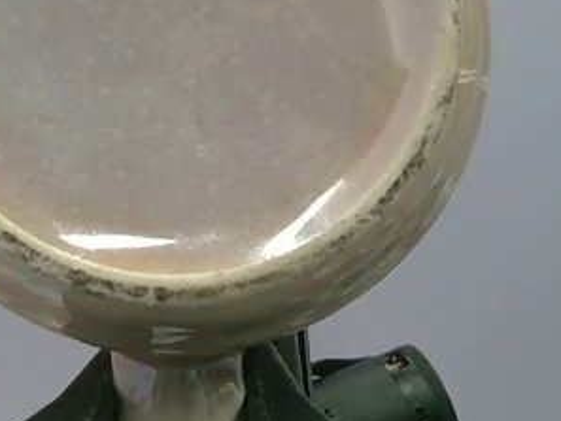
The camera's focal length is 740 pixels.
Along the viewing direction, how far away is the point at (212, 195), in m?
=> 0.089
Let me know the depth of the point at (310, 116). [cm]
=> 9.1
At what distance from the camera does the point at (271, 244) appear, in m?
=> 0.087
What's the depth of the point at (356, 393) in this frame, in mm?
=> 306
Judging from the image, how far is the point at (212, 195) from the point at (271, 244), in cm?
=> 0.9
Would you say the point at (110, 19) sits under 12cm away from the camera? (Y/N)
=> Y
